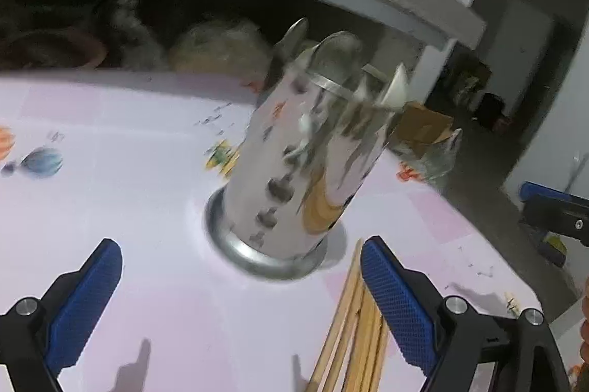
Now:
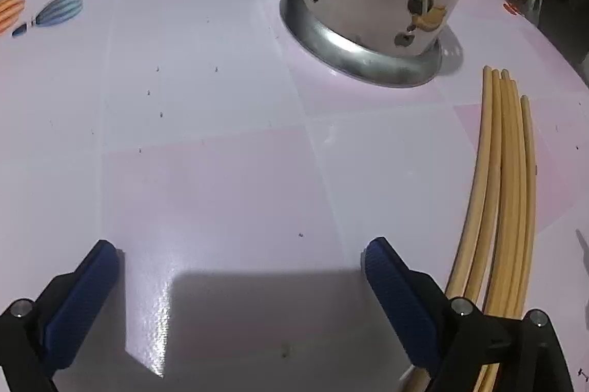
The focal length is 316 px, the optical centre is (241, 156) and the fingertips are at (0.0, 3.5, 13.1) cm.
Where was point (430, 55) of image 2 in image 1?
[315, 252]
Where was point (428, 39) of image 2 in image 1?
[315, 241]
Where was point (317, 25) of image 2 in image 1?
[231, 234]
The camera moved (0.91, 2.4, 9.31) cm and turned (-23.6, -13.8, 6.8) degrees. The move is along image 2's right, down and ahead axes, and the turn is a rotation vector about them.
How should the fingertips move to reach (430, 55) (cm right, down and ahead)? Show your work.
Same point in image 1: (315, 252)
Lens distortion: too large to triangulate
Depth by eye ≈ 17.5 cm
Right of the camera ≈ 12.6 cm
Down from the camera ≈ -6.8 cm
From the fingertips = (right, down, depth) − fingertips = (12.6, -6.8, 17.5) − (0.0, 3.5, 13.1) = (12.6, -10.3, 4.4) cm
Would closing now pinch that exact spot? no
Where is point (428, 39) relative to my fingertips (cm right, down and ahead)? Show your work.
Same point in image 1: (315, 241)
Lens distortion: too large to triangulate
Depth by eye ≈ 15.4 cm
Right of the camera ≈ 11.1 cm
Down from the camera ≈ -7.0 cm
From the fingertips = (right, down, depth) − fingertips = (11.1, -7.0, 15.4) − (0.0, 3.5, 13.1) = (11.1, -10.5, 2.3) cm
Would closing now pinch that exact spot? no
